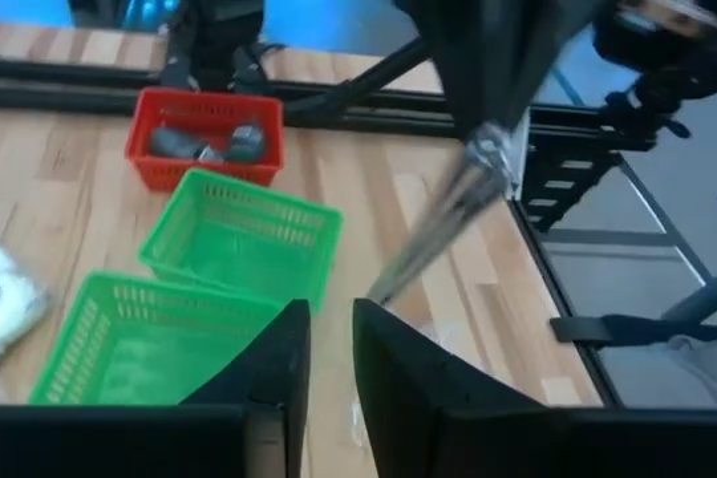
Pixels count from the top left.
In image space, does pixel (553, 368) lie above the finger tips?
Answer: No.
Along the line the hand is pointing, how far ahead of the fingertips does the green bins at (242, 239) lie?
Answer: Approx. 31.4 centimeters.
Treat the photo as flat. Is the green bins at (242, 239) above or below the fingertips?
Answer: In the photo, the green bins at (242, 239) is above the fingertips.
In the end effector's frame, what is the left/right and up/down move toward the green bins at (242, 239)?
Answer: The sideways and vertical offset from the gripper's axis to the green bins at (242, 239) is 6.7 centimeters left and 9.0 centimeters down.
